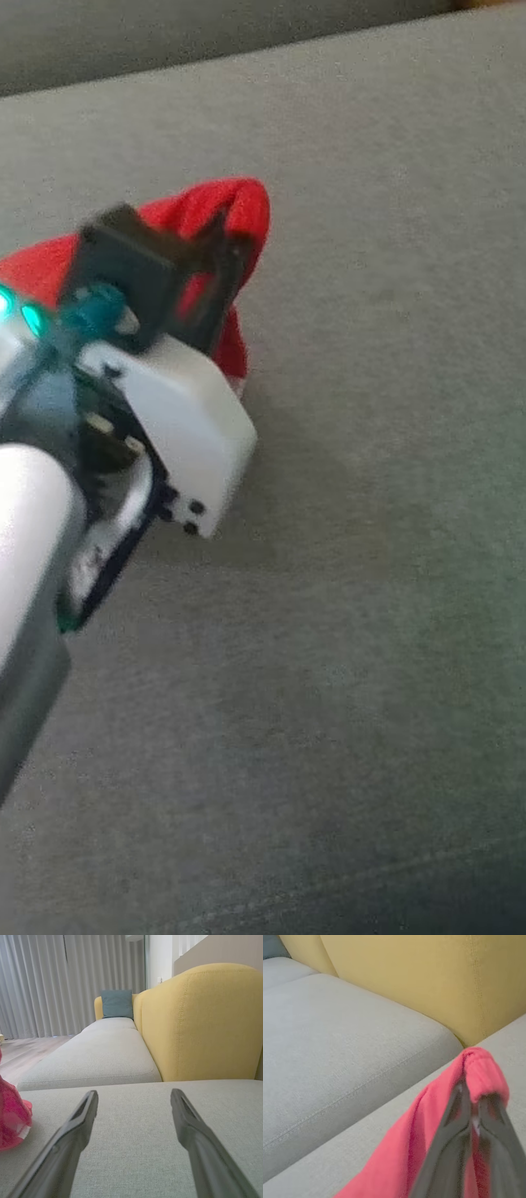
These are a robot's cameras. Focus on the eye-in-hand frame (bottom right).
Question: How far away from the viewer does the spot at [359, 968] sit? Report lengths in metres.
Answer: Approximately 1.093 metres.

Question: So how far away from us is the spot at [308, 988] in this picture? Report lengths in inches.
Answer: Approximately 46.1 inches.

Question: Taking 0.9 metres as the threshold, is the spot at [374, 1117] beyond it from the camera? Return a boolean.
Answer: False

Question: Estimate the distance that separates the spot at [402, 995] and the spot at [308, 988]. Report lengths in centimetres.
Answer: Approximately 49.4 centimetres.

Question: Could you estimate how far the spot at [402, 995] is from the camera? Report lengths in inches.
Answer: Approximately 33.4 inches.

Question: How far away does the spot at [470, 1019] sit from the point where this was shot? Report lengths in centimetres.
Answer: Approximately 60.8 centimetres.

